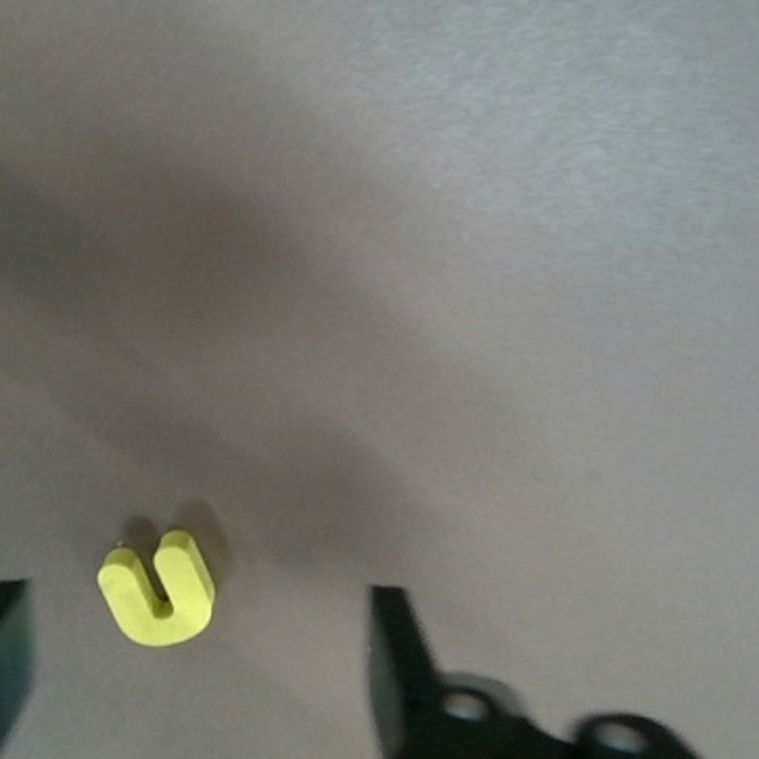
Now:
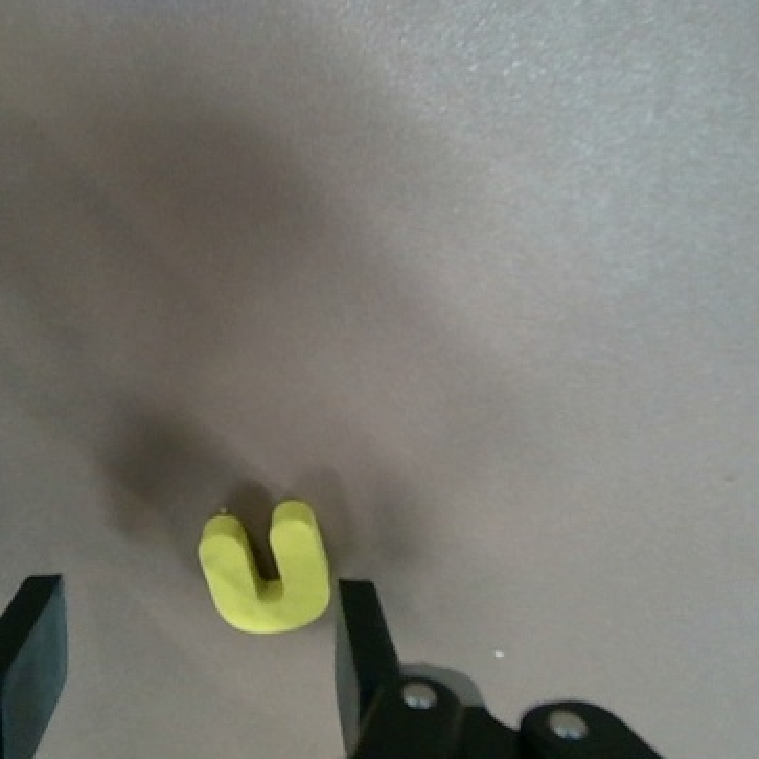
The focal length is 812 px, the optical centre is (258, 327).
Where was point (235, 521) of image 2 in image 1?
[129, 552]
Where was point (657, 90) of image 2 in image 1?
[417, 166]
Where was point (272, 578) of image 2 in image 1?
[163, 597]
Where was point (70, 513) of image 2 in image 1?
out of view
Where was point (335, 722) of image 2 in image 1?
[242, 721]
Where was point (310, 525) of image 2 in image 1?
[189, 551]
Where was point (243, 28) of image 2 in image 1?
[79, 151]
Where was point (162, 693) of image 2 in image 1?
[91, 706]
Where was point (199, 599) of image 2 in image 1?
[111, 621]
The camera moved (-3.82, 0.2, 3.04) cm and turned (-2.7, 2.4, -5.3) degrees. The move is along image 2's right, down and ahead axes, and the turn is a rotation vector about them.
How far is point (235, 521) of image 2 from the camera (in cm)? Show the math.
Same point in image 1: (129, 552)
Lens distortion: small
Without the rotation = (129, 552) rotated by (2.7, -2.4, 5.3) degrees = (77, 499)
Disparity in x = 77 - 235 = -158 px
Pixels from centre = 77 - 258 = -181 px
Depth = (focal length * move right - pixels from centre * move ahead) / disparity = (812 * (-3.82) - (-181) * 3.04) / (-158) = (-3101.84 - (-550.24)) / (-158) = -2551.6 / (-158) = 16.1 cm
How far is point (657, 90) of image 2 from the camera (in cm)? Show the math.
Same point in image 1: (417, 166)
Lens distortion: small
Without the rotation = (417, 166) rotated by (2.7, -2.4, 5.3) degrees = (399, 141)
Disparity in x = 399 - 657 = -258 px
Pixels from centre = 399 - 258 = 141 px
Depth = (focal length * move right - pixels from centre * move ahead) / disparity = (812 * (-3.82) - 141 * 3.04) / (-258) = (-3101.84 - 428.64) / (-258) = -3530.48 / (-258) = 13.7 cm
